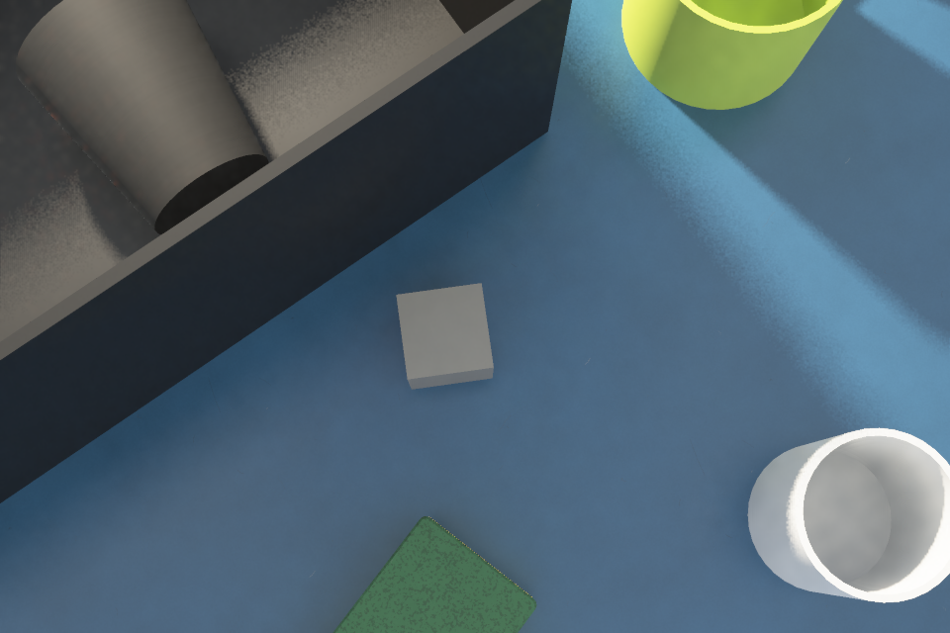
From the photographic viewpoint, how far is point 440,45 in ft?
1.998

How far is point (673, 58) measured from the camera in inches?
22.34

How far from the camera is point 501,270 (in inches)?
23.35

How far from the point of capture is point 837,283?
592 mm

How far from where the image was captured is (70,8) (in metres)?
0.525

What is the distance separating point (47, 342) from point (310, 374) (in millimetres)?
173

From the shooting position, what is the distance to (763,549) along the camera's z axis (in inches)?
21.91

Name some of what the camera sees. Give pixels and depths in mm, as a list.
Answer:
- cube (445,336): 549 mm

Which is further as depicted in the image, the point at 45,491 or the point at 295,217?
the point at 45,491

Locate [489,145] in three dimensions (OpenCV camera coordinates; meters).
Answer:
(0.006, -0.076, 0.561)

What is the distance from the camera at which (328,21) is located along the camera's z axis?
2.005 feet

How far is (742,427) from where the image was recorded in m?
0.580

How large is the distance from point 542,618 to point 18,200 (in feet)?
1.027

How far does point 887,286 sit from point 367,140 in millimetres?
276

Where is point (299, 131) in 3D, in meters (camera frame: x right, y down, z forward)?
(-0.084, -0.089, 0.602)

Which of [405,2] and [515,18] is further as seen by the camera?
[405,2]

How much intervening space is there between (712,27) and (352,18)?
0.184m
